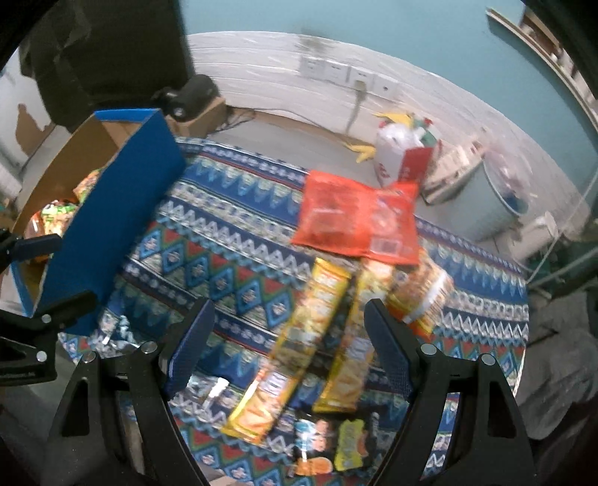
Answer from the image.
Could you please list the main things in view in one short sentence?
I can see black gripper parts, a patterned cloth, colourful packages, an open blue-sided box, a bin, some bags and wall sockets.
Distance of the red-orange bag at pixel x=359, y=221 relative to point x=203, y=402?
10.4 in.
I want to know how far point x=312, y=315 is from the camera.
8.8 in.
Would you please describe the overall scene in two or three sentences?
Black gripper arms reach in over a surface covered with a patterned, mostly blue cloth, where several colourful packages are lying. An open box with a blue outer side stands to the left, holding more wrapped items. Behind the cloth are a bin, some bags and a pale wall with power sockets, with blue-green wall above.
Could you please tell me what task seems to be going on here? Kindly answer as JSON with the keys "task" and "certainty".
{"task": "picking up or sorting packaged items with a gripper, possibly into a box", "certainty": "likely, but not confirmed by a single image"}
